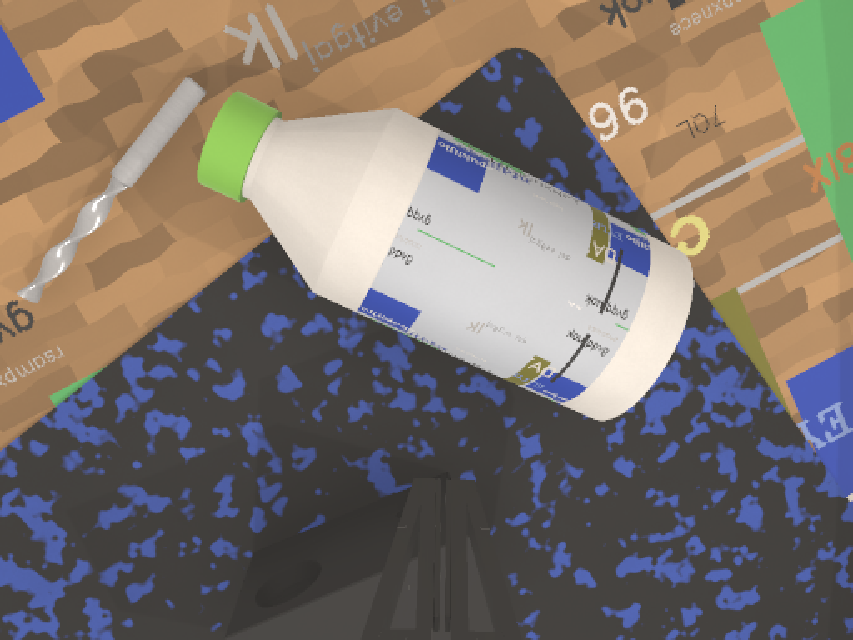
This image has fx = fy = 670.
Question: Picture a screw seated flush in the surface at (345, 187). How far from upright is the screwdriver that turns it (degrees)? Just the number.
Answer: 32

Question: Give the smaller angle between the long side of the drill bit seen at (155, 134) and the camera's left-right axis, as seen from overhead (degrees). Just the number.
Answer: 50

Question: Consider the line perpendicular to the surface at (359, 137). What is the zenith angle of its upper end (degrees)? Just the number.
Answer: 47

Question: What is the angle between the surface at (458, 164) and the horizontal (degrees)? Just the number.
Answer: 45

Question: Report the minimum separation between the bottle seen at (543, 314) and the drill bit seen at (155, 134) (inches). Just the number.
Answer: 0.9

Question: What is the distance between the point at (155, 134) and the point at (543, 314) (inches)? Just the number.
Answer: 5.6

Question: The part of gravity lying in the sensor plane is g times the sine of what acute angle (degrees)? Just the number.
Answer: 10

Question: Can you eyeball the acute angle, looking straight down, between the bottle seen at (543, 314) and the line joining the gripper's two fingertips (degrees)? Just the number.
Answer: 25

